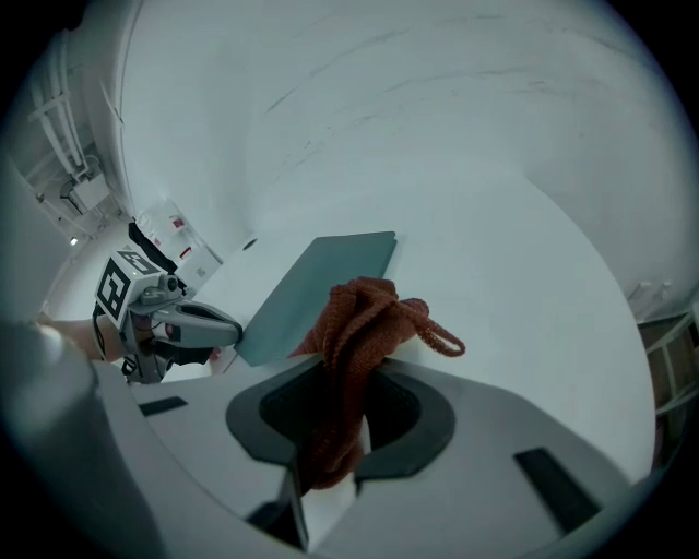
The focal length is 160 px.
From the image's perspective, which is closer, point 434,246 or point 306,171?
point 434,246

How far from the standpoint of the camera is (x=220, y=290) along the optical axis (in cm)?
37.3

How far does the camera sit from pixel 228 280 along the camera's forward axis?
0.397 meters

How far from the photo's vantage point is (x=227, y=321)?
17.4 cm

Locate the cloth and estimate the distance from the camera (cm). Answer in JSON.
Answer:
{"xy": [359, 323], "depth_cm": 9.3}

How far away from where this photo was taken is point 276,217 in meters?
0.552

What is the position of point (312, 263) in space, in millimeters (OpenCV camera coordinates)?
(-54, -16, 238)

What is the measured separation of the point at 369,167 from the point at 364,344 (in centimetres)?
37.2

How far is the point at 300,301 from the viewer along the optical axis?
0.191 meters

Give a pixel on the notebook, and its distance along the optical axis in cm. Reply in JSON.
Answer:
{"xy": [317, 286], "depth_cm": 19.8}

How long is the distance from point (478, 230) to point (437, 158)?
0.202 metres

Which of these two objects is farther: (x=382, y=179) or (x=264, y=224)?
(x=264, y=224)

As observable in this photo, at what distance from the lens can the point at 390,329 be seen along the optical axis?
0.094m

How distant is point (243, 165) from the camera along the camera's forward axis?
426 millimetres

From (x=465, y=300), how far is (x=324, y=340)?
12.0 cm

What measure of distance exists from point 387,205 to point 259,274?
0.977ft

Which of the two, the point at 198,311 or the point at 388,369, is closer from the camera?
the point at 388,369

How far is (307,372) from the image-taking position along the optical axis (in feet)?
0.250

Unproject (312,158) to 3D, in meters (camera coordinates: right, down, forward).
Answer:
(-0.091, -0.287, 0.356)
